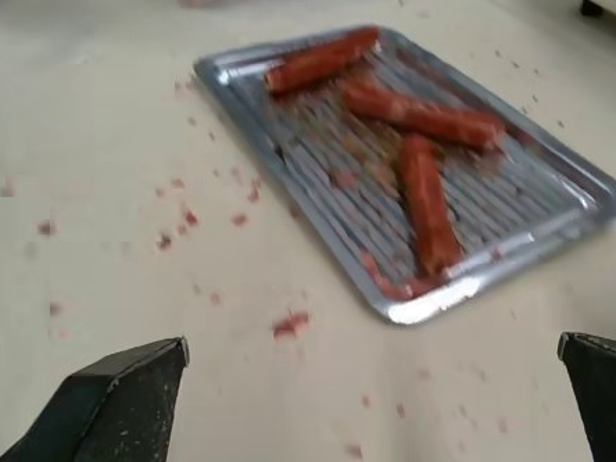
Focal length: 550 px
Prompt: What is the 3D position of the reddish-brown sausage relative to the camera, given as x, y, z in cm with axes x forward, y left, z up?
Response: [23.5, -3.7, 2.4]

